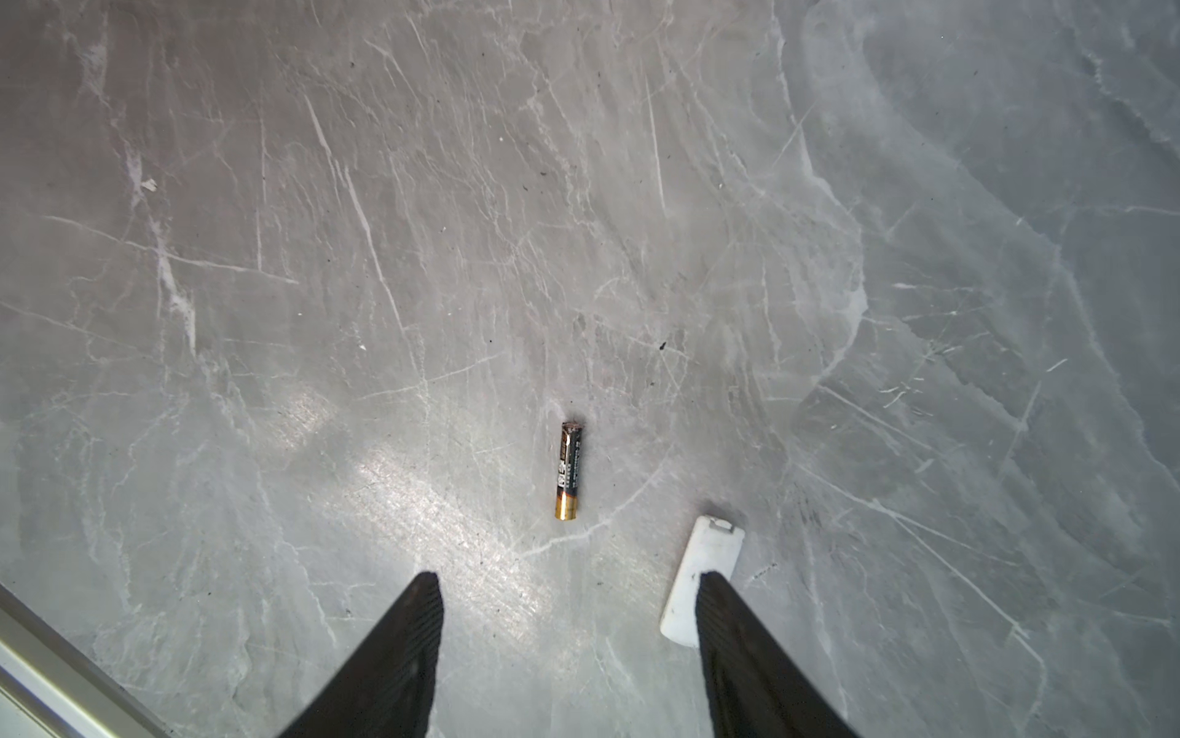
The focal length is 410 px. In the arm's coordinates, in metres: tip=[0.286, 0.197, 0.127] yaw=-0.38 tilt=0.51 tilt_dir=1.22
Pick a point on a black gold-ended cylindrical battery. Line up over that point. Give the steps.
Black gold-ended cylindrical battery: at (571, 428)
Going straight down, the gripper lands at: (575, 477)
Gap right in the picture: about -0.001 m
Gap up in the picture: about 0.022 m
Picture right, in the arm's axes = (cos(yaw), sin(yaw)) = (cos(-0.38), sin(-0.38)) = (0.929, -0.371)
Picture up, in the arm's axes = (-sin(yaw), cos(yaw)) = (0.371, 0.929)
Move = gap right * picture right + gap up * picture up = -0.001 * (0.929, -0.371) + 0.022 * (0.371, 0.929) = (0.007, 0.021) m
New position = tip + move = (0.286, 0.197) + (0.007, 0.021) = (0.293, 0.218) m
Distance to move = sqrt(0.007^2 + 0.021^2) = 0.022 m
Lined up before moving (within 0.02 m)? 0.022 >= 0.02, so no
